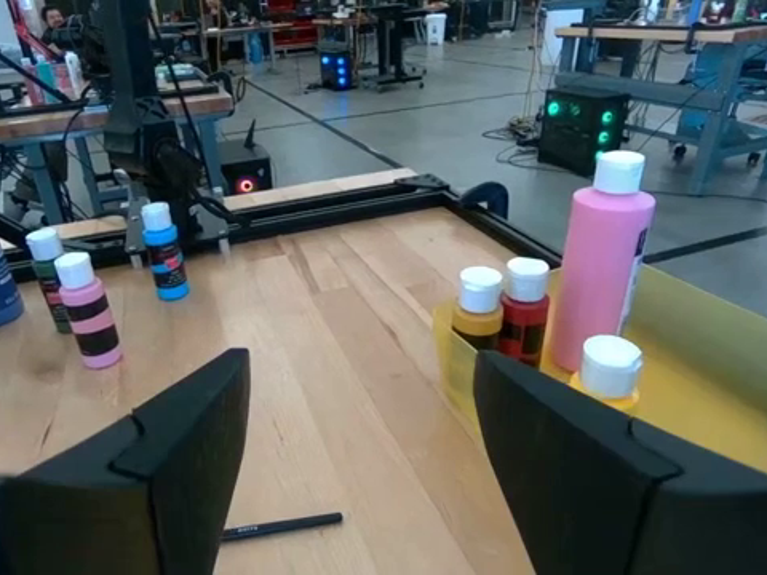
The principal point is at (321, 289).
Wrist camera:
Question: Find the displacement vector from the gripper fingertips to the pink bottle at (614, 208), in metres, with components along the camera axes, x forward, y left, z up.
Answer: 0.222, -0.179, 0.067

